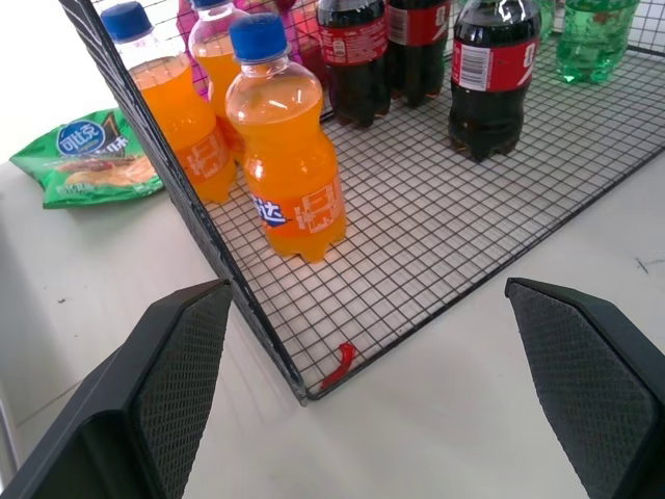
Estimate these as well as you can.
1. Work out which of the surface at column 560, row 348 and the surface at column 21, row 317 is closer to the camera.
surface at column 560, row 348
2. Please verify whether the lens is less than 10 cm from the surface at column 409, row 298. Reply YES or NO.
NO
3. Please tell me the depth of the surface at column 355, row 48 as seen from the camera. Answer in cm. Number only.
33.8
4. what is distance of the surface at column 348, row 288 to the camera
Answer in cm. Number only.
27.6
